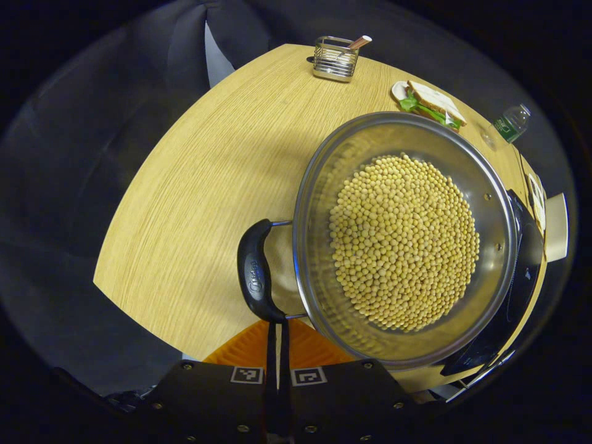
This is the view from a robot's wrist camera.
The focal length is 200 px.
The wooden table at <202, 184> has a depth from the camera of 0.207 m.
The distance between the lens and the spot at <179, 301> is 0.174 m.
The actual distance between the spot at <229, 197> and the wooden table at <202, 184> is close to 0.041 m.
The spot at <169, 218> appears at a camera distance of 0.195 m.
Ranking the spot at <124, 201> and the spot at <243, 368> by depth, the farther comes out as the spot at <124, 201>.
